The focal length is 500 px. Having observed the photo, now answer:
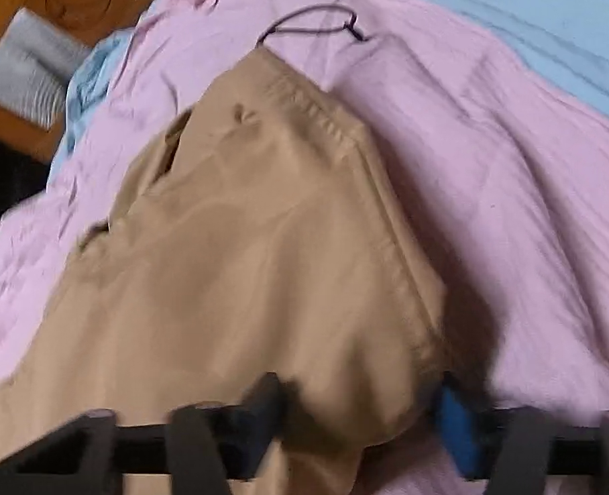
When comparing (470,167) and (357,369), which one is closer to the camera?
(357,369)

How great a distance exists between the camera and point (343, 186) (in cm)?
16.3

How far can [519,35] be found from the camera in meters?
0.193

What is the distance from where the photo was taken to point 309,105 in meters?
0.195

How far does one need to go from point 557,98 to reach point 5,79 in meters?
1.124

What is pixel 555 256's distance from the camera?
0.141 metres

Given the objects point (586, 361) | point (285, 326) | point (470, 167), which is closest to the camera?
point (586, 361)

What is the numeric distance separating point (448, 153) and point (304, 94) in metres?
0.063

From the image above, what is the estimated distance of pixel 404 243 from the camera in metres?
0.139

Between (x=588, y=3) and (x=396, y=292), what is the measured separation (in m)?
0.160

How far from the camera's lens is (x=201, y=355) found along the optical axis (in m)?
0.154

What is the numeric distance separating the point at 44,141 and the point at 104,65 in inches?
6.46

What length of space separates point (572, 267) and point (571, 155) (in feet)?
0.143

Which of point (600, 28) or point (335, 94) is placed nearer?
point (600, 28)

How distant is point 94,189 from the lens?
511 millimetres

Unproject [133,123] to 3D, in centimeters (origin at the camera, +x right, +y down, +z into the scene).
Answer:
(-18.2, -13.1, 49.5)

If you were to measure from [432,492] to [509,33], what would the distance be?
0.191 metres

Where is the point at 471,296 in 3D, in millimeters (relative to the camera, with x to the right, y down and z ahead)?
(55, 16, 159)

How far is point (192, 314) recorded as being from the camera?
0.165m

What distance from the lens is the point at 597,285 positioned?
0.132 m

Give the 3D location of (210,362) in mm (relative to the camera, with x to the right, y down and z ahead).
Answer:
(-30, 35, 151)

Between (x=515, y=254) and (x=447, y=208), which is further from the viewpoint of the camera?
(x=447, y=208)

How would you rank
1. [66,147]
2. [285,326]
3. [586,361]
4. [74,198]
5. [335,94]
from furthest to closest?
[66,147] > [74,198] > [335,94] > [285,326] > [586,361]
